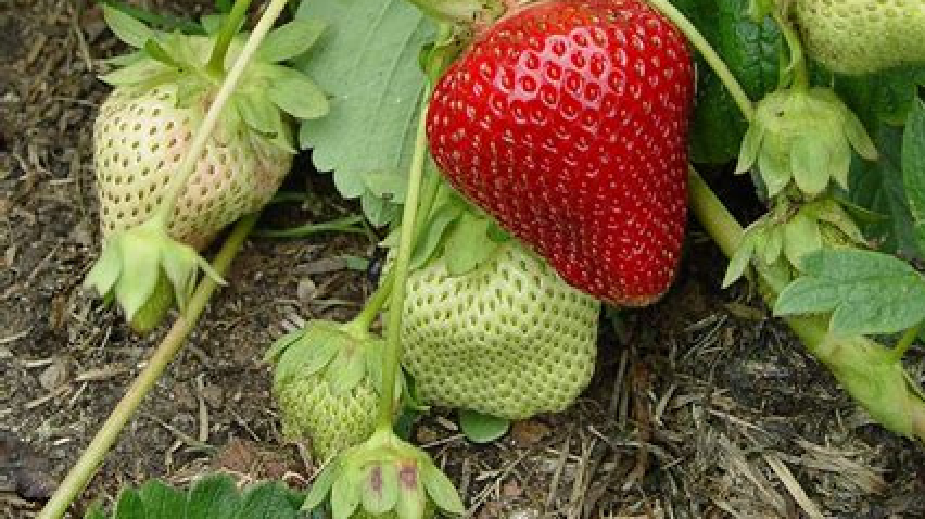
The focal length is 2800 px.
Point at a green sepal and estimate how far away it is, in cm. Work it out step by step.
Location: (146, 268)
Endpoints: (85, 276), (207, 261)
Size in pixels = √((207 − 85)² + (276 − 261)²) = 123 px
Actual size ≈ 1.6 cm
Depth = focal length × actual size / size in pixels = 2800 × 1.6 / 123 = 36.4 cm
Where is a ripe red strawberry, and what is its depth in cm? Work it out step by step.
Location: (576, 137)
Endpoints: (526, 7), (639, 302)
Size in pixels = √((639 − 526)² + (302 − 7)²) = 316 px
Actual size ≈ 4.2 cm
Depth = focal length × actual size / size in pixels = 2800 × 4.2 / 316 = 37.2 cm
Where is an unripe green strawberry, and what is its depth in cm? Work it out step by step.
Location: (498, 335)
Endpoints: (404, 322), (596, 348)
Size in pixels = √((596 − 404)² + (348 − 322)²) = 194 px
Actual size ≈ 2.7 cm
Depth = focal length × actual size / size in pixels = 2800 × 2.7 / 194 = 39.0 cm
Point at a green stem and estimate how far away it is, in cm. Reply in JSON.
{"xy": [274, 16], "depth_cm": 38.6}
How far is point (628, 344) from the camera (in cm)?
41.0
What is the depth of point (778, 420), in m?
0.40
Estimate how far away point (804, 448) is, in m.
0.40
